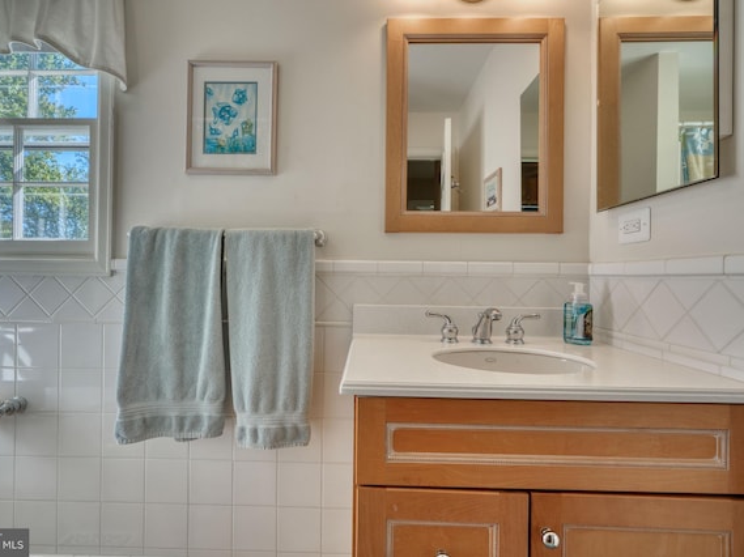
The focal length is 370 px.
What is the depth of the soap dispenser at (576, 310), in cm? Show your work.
Edge pixels: (579, 282), (578, 344)
Actual span ~ 18.1 cm
Span in the image = sqrt((579 - 578)**2 + (344 - 282)**2) = 62 px
Distance from the camera = focal length * actual span / span in the image = 370 * 18.1 / 62 = 108.0 cm
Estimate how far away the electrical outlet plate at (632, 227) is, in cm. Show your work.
Edge pixels: (639, 209), (639, 242)
Actual span ~ 9.0 cm
Span in the image = 242 - 209 = 33 px
Distance from the camera = focal length * actual span / span in the image = 370 * 9.0 / 33 = 100.9 cm
